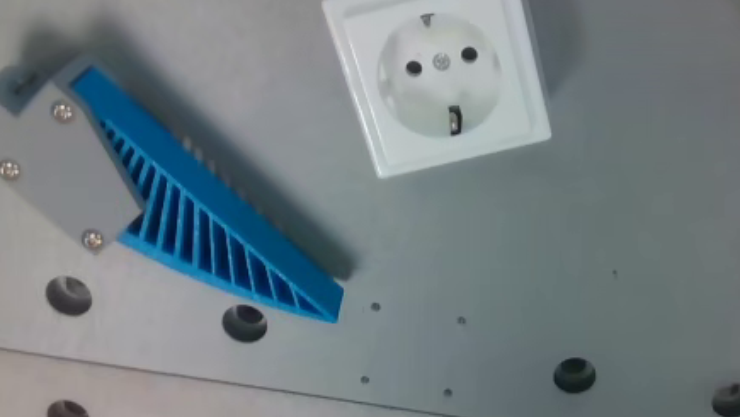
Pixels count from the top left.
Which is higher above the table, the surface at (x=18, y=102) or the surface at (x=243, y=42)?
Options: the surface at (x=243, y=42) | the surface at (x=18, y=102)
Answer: the surface at (x=18, y=102)
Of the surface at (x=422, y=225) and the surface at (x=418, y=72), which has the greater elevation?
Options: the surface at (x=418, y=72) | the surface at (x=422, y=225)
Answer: the surface at (x=418, y=72)
